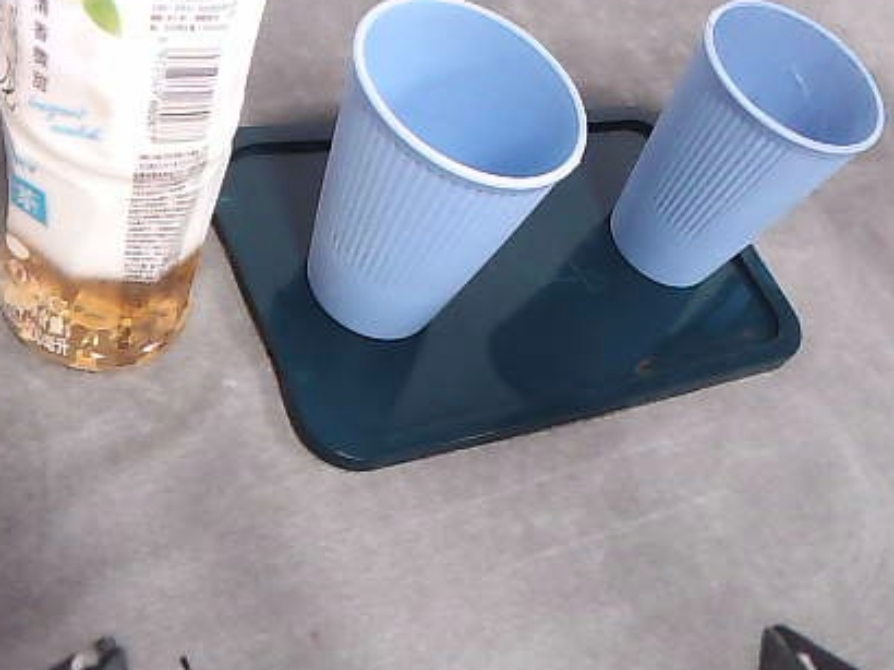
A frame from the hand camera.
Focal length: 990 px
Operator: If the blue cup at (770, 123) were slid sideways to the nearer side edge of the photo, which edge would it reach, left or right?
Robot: right
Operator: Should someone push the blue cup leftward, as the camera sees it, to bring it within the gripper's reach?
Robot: yes
